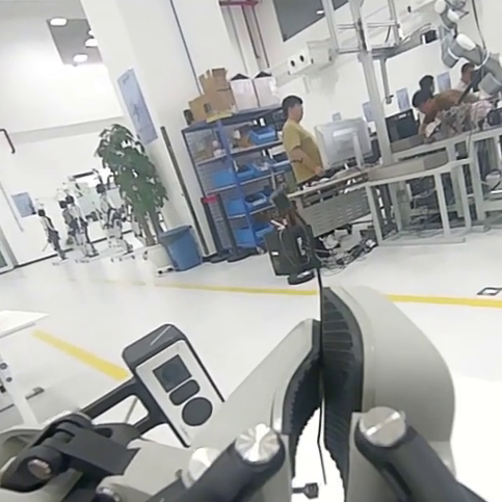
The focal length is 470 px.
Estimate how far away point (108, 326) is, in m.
4.17
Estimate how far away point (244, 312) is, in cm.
361.4
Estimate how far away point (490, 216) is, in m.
4.15
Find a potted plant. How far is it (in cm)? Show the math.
Position in the image: (119, 151)
Opposite edges: (109, 128), (162, 229)
Span in pixels = √((162 − 109)² + (229 − 128)²) = 114 px
Real span ≈ 130.7 cm
Distance from the camera = focal length × real span / span in pixels = 470 × 130.7 / 114 = 538.9 cm
